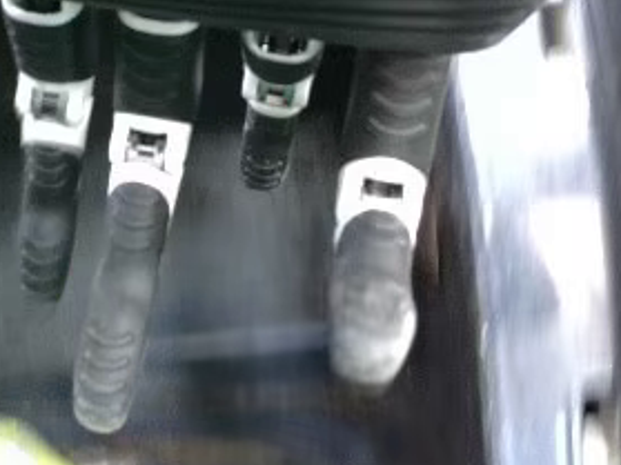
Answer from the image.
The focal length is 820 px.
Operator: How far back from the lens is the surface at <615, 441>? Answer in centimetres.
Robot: 18.4 centimeters
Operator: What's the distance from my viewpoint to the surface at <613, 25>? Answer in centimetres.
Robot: 17.1 centimeters
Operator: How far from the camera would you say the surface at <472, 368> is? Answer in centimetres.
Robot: 19.2 centimeters
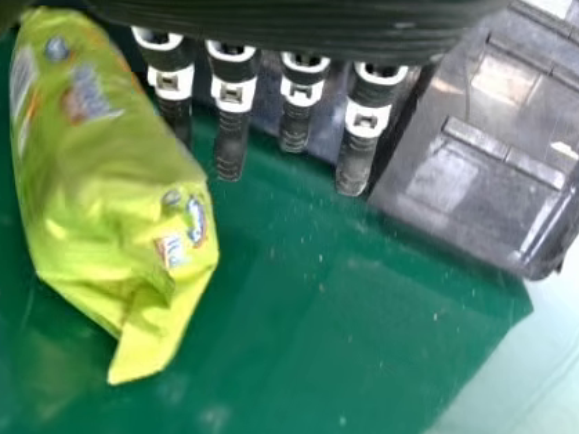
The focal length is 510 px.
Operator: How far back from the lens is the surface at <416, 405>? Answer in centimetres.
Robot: 14.9 centimeters
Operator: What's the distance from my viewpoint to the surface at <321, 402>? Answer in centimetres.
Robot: 13.7 centimeters
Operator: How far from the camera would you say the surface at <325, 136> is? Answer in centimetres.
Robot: 25.6 centimeters
